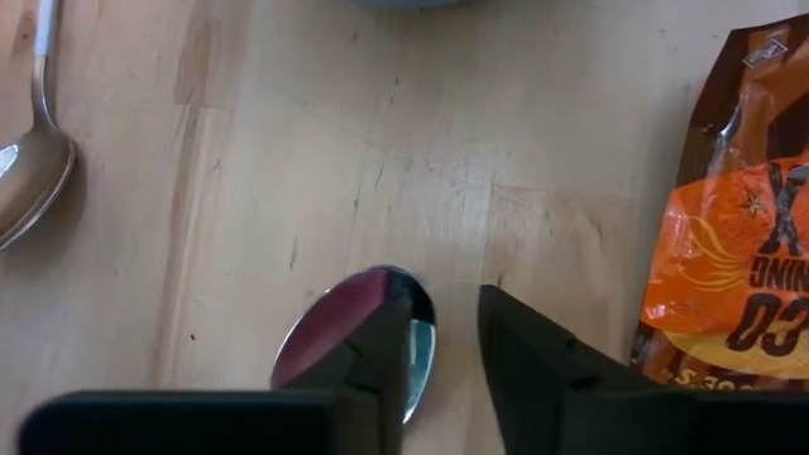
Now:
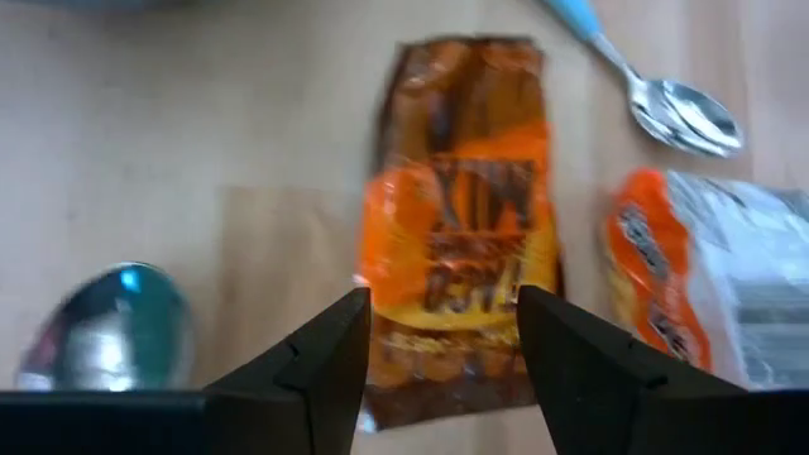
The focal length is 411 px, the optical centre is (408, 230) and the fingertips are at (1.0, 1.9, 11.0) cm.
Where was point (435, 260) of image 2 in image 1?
[760, 287]
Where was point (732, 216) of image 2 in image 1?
out of view
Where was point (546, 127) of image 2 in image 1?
out of view
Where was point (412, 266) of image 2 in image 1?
[728, 291]
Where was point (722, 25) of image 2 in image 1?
out of view
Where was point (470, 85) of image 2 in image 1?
out of view
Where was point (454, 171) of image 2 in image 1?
[797, 180]
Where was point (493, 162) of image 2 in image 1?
out of view
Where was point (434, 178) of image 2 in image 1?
[771, 188]
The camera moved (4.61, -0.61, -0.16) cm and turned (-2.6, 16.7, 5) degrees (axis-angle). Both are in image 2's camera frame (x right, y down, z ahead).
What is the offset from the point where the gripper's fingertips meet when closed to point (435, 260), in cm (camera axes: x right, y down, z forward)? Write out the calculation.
Match in image 1: (760, 287)
Lens distortion: small
Corrected for the turn = (760, 287) rotated by (2.6, -16.7, -5) degrees = (591, 239)
Disparity in x = 591 - 435 = 156 px
Pixels from centre = 591 - 408 = 183 px
Depth = (focal length × move right - pixels from centre × move ahead) / disparity = (411 × 4.61 - 183 × (-0.16)) / 156 = (1894.71 - (-29.28)) / 156 = 1923.99 / 156 = 12.3 cm
Right of the camera = (x - centre x) × depth / focal length = (435 - 408) × 12.3 / 411 = 0.8 cm
Down from the camera = (y - centre y) × depth / focal length = (260 - 230) × 12.3 / 411 = 0.9 cm
From the fingertips = (right, down, depth) - fingertips = (0.8, 0.9, 12.3) - (1.0, 1.9, 11.0) = (-0.2, -1.0, 1.3) cm
Is that point where the fingertips would close? no
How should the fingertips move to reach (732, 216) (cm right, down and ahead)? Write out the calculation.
Match in image 1: out of view, so can't triangulate
Depth by eye ≈ 11.4 cm
Right of the camera = (x - centre x) × depth / focal length = (732 - 408) × 11.4 / 411 = 9.0 cm
Down from the camera = (y - centre y) × depth / focal length = (216 - 230) × 11.4 / 411 = -0.4 cm
From the fingertips = (right, down, depth) - fingertips = (9.0, -0.4, 11.4) - (1.0, 1.9, 11.0) = (8.0, -2.3, 0.4) cm
Is that point where the fingertips would close? no
